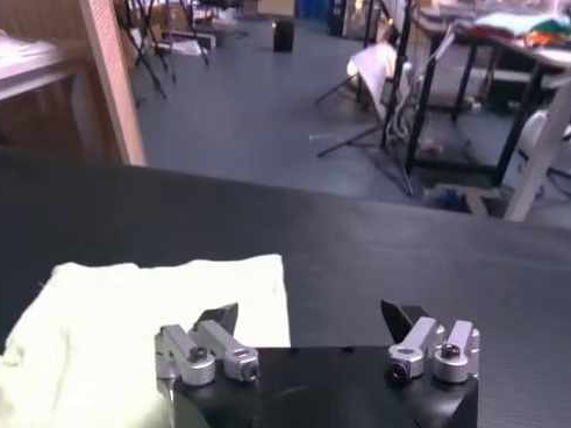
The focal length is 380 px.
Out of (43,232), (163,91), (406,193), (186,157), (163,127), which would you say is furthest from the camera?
(163,91)

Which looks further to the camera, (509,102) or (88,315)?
(509,102)

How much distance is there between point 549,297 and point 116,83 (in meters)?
1.013

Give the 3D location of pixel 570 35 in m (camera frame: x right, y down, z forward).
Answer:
(0.943, -0.590, 1.243)

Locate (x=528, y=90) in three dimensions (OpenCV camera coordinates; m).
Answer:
(1.145, -0.583, 1.773)

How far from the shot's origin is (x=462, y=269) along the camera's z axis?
30.7 cm

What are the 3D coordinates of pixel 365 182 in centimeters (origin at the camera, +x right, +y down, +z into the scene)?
(43.1, -17.1, 205.1)

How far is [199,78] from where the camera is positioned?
360.4 cm

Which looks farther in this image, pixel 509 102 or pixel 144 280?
pixel 509 102

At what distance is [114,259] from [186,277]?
64 millimetres

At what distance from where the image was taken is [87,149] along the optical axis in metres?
1.094

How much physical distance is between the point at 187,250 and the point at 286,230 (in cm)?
8.6

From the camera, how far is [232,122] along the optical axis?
2738mm

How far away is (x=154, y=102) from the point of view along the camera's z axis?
3.008m

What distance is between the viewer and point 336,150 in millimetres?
2393

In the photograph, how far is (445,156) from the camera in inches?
93.81

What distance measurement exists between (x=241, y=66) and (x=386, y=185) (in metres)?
2.636

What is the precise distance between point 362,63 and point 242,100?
100.8 centimetres

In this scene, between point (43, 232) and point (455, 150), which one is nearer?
point (43, 232)

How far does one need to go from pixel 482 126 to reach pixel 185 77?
2.610m

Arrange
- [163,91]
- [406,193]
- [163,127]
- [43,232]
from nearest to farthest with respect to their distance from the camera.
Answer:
1. [43,232]
2. [406,193]
3. [163,127]
4. [163,91]

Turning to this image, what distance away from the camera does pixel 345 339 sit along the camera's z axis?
0.247m

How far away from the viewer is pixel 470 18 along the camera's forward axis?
1.959 metres
